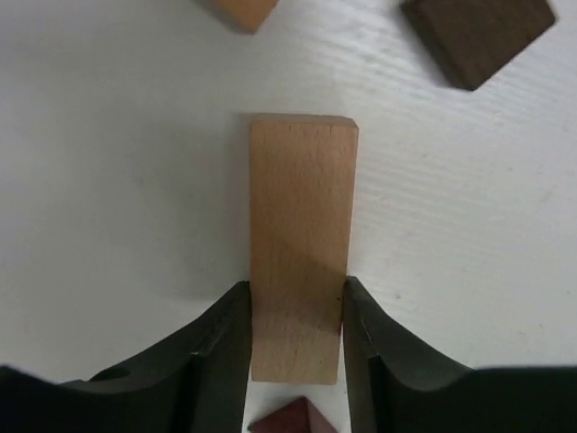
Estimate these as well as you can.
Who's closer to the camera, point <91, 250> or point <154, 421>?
point <154, 421>
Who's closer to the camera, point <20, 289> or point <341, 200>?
point <341, 200>
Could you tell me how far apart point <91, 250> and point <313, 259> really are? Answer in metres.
0.072
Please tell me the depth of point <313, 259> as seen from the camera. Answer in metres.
0.131
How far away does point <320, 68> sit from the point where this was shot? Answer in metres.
0.127
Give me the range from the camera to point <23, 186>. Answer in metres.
0.135
